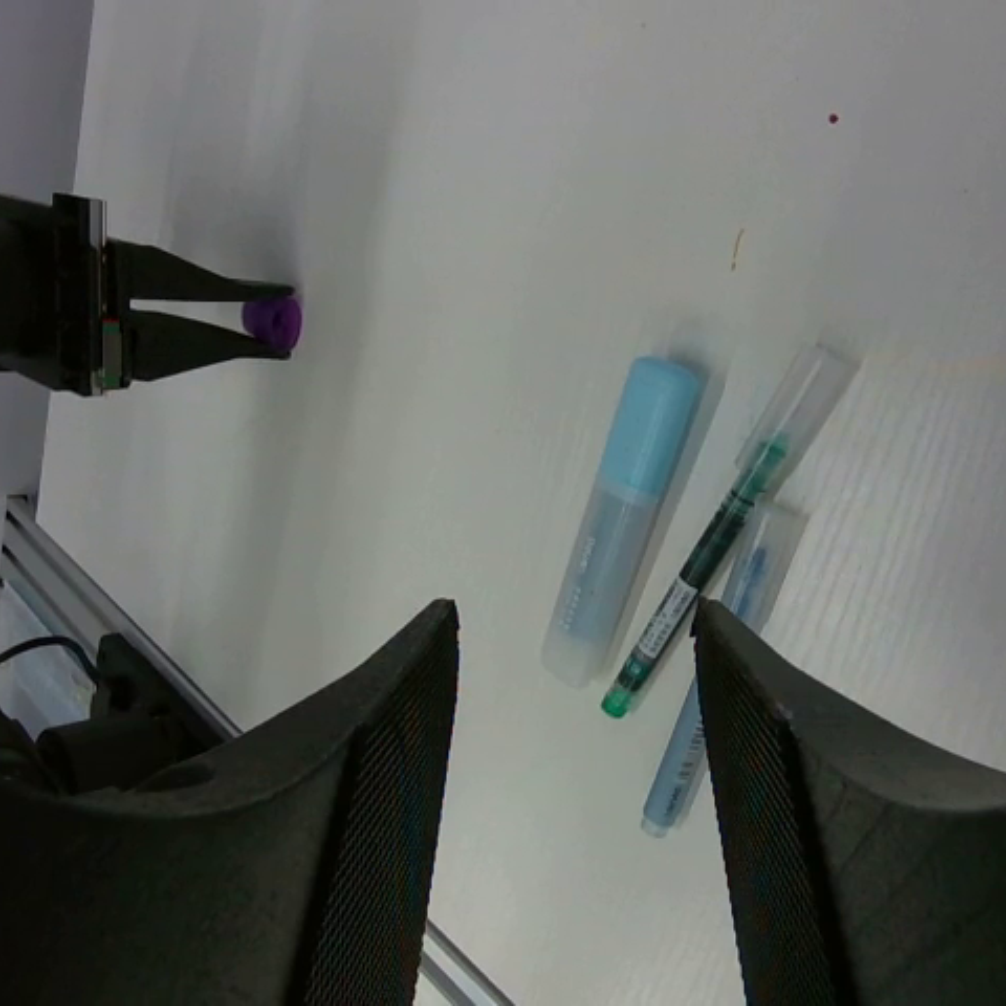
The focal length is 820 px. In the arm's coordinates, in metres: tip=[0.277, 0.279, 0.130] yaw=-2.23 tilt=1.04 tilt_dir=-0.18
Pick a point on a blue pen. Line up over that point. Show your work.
Blue pen: at (768, 545)
Spot straight below the gripper: (824, 575)
Error right in the image ≈ -0.018 m
Error up in the image ≈ 0.009 m
Image right, in the arm's axes = (cos(yaw), sin(yaw)) = (cos(-2.23), sin(-2.23)) = (-0.612, -0.790)
Image up, in the arm's axes = (-sin(yaw), cos(yaw)) = (0.790, -0.612)
Move = error right × image right + error up × image up = -0.018 × (-0.612, -0.790) + 0.009 × (0.790, -0.612) = (0.018, 0.009) m
Goal = tip + move = (0.277, 0.279) + (0.018, 0.009) = (0.295, 0.288) m
Distance to move = √(0.018² + 0.009²) = 0.02012 m
Lined up already (within 0.02 m)? 0.02012 ≥ 0.02, so no
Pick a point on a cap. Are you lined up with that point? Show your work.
Cap: at (661, 392)
Spot straight below the gripper: (824, 575)
Error right in the image ≈ -0.045 m
Error up in the image ≈ 0.056 m
Image right, in the arm's axes = (cos(yaw), sin(yaw)) = (cos(-2.23), sin(-2.23)) = (-0.612, -0.790)
Image up, in the arm's axes = (-sin(yaw), cos(yaw)) = (0.790, -0.612)
Move = error right × image right + error up × image up = -0.045 × (-0.612, -0.790) + 0.056 × (0.790, -0.612) = (0.072, 0.001) m
Goal = tip + move = (0.277, 0.279) + (0.072, 0.001) = (0.349, 0.280) m
Distance to move = √(0.072² + 0.001²) = 0.072 m
Lined up (within 0.02 m)? 0.072 ≥ 0.02, so no
